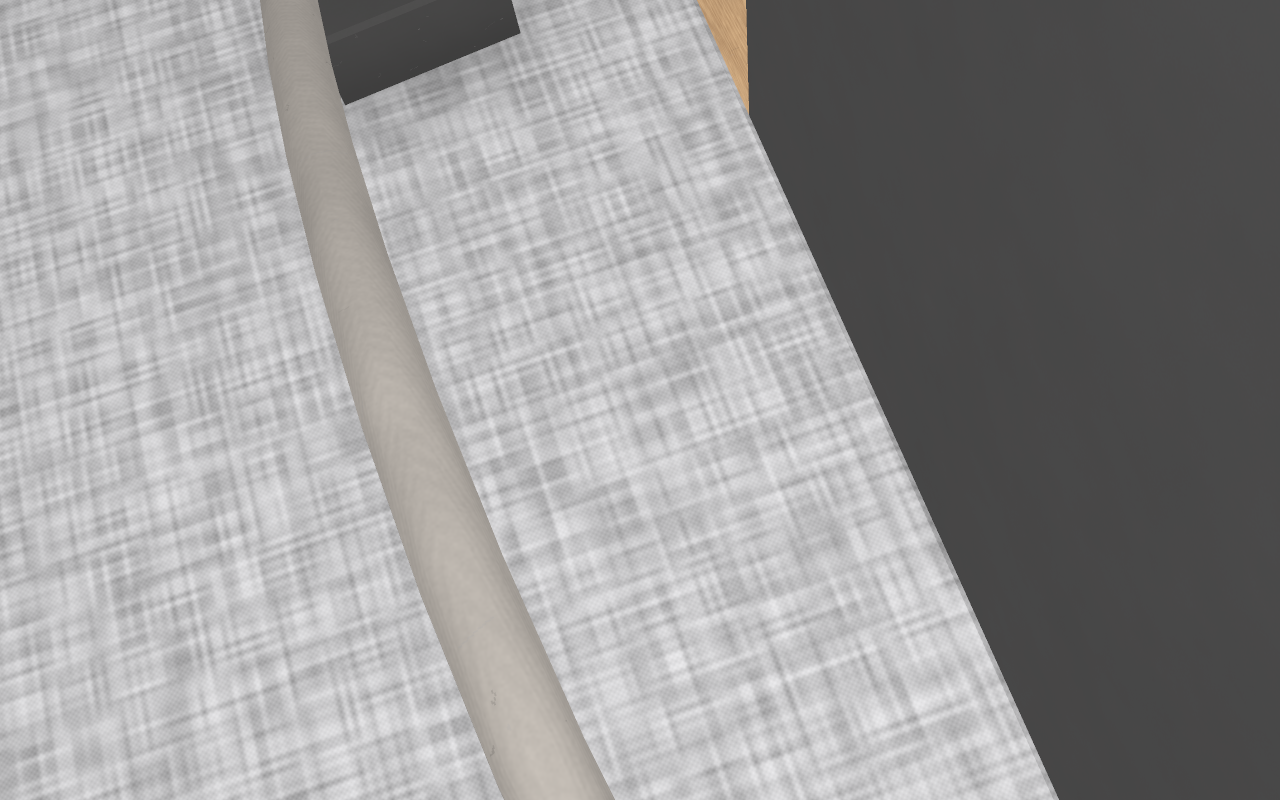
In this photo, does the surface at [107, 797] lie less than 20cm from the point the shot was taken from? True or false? false
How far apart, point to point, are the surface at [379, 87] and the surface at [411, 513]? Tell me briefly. 37.2cm
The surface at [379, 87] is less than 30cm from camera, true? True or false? false
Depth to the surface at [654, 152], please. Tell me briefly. Somewhere near 48.9cm.
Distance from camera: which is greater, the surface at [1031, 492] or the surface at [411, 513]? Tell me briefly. the surface at [1031, 492]
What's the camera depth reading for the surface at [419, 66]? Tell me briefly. Maybe 50.8cm.
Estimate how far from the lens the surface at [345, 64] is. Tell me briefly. About 49.1cm from the camera.
